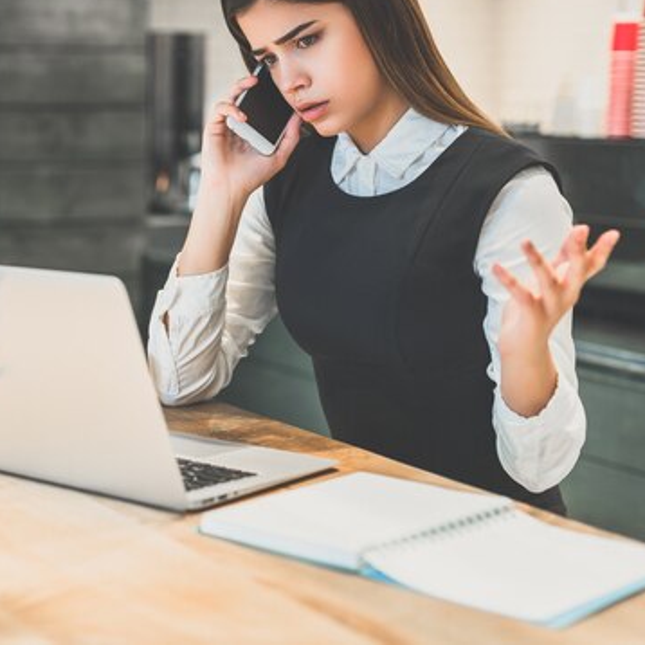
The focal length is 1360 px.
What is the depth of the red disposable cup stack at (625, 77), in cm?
329.7
